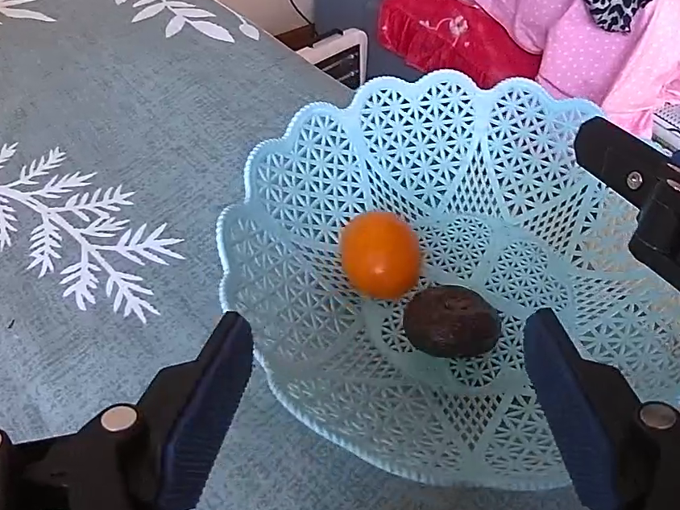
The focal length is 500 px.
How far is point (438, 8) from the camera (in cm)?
136.8
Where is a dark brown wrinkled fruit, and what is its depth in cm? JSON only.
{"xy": [444, 321], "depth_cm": 19.1}
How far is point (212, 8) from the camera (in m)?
0.394
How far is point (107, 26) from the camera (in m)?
0.360
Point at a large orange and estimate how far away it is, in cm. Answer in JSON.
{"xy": [377, 244], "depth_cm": 21.2}
